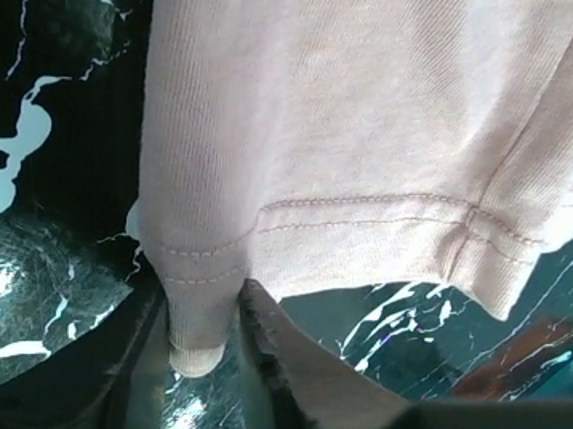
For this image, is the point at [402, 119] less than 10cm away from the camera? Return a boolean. False
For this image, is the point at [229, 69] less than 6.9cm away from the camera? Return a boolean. False
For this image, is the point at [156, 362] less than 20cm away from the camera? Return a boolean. True
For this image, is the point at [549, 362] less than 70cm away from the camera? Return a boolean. True
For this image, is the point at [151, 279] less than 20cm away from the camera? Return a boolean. True
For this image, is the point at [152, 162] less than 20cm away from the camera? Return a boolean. True
